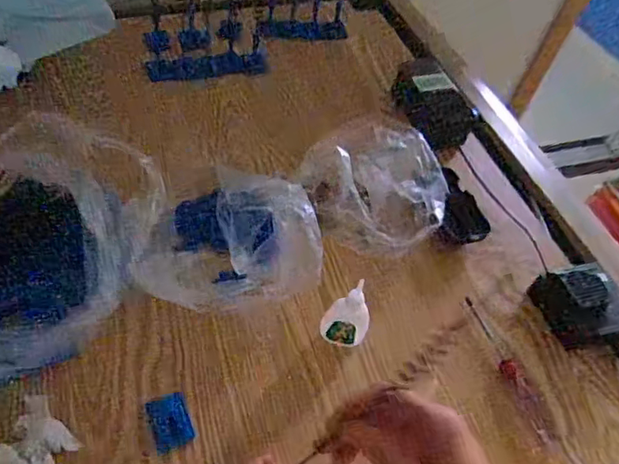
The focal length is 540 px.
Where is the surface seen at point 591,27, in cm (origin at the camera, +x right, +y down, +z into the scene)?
(118.8, -87.1, 253.0)

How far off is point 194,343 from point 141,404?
7.6cm

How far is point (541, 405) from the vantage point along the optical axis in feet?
1.724

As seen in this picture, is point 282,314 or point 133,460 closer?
point 133,460

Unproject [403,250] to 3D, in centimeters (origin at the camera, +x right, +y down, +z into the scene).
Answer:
(9.9, 2.1, 60.0)

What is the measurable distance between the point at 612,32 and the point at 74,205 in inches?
102.36

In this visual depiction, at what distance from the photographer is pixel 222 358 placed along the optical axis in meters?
0.499

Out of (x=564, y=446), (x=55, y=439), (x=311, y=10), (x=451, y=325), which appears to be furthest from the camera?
(x=311, y=10)

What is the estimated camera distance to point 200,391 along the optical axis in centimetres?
47.6

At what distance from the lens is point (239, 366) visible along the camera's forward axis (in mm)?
497

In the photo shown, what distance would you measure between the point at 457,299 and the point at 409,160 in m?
0.174

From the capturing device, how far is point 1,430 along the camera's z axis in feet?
1.311

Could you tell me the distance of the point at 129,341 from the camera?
0.490 m

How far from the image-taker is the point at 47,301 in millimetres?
466

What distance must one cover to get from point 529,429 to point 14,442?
0.446 m

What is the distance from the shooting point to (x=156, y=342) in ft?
1.629

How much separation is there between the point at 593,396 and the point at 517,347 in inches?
2.95

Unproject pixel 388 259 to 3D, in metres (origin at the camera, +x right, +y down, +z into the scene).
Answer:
(0.083, 0.030, 0.595)

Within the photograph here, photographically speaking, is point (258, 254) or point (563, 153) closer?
point (258, 254)

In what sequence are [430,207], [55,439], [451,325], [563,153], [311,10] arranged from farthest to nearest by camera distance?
[563,153]
[311,10]
[430,207]
[451,325]
[55,439]

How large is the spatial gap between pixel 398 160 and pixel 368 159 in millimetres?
34

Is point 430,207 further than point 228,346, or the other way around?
point 430,207

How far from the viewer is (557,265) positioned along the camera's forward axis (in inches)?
25.10
